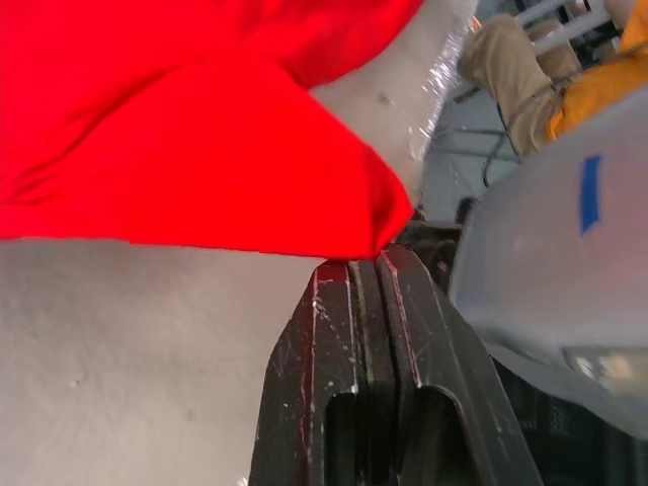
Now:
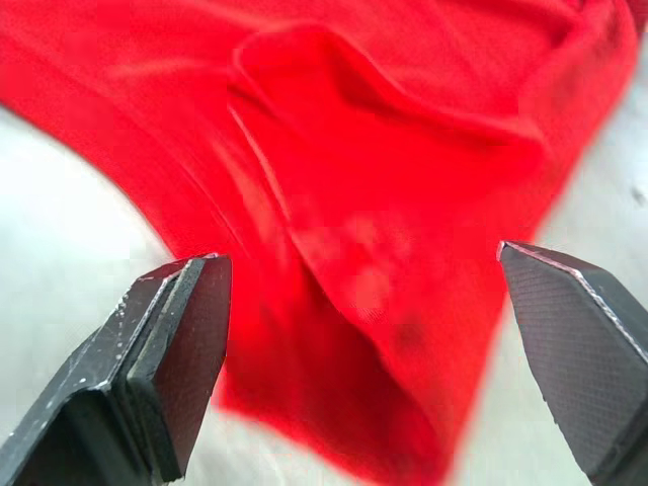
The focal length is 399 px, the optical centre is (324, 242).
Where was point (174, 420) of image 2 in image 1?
on the gripper
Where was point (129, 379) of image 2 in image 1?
on the gripper
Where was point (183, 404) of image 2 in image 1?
on the gripper
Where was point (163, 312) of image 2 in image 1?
on the gripper
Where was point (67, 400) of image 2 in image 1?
on the gripper
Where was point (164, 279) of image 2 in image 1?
on the gripper
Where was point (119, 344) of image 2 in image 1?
on the gripper
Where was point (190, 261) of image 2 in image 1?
on the gripper
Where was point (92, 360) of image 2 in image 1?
on the gripper
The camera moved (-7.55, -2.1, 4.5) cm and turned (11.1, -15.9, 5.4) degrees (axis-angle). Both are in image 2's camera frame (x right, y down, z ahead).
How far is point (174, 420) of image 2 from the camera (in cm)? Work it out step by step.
Match in image 1: it moves with the camera, so can't triangulate
Estimated depth ≈ 6.5 cm
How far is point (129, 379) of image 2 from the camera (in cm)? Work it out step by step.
Match in image 1: it moves with the camera, so can't triangulate
Estimated depth ≈ 5.7 cm
